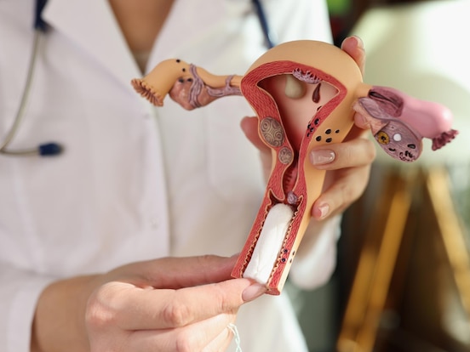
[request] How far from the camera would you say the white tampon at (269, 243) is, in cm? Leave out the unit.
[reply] 41.1
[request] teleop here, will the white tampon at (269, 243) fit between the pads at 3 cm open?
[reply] Yes.
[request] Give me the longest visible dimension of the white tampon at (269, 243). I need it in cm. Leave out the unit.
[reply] 4.5
